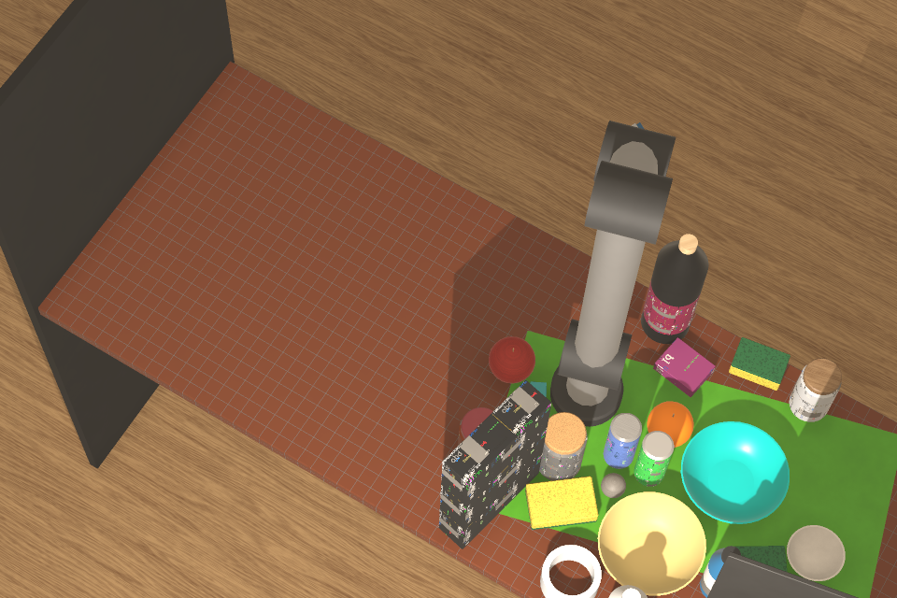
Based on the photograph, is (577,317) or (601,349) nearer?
(601,349)

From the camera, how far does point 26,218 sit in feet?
10.530

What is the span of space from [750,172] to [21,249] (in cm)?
190.7

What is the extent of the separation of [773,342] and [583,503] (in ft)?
3.879

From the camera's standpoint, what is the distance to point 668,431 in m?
3.288

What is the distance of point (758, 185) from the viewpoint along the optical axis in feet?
14.711

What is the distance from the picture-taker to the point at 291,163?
3.574 metres

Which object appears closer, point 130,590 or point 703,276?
point 703,276

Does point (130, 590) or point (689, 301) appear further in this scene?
point (130, 590)

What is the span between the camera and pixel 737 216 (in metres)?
4.448

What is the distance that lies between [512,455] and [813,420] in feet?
2.006

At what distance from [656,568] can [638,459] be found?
0.610 feet

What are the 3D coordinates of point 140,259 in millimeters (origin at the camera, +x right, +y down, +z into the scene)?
(-556, -72, 3481)

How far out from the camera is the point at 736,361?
3.382 metres

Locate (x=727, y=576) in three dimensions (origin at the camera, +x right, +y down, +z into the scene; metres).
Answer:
(0.418, 0.416, 2.887)

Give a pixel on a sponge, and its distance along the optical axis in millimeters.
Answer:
[759, 363], 3381 millimeters

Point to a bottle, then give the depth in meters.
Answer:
[675, 290], 3.238 meters

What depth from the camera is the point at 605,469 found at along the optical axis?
3.326 meters

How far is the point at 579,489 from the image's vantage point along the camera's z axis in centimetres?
327.9
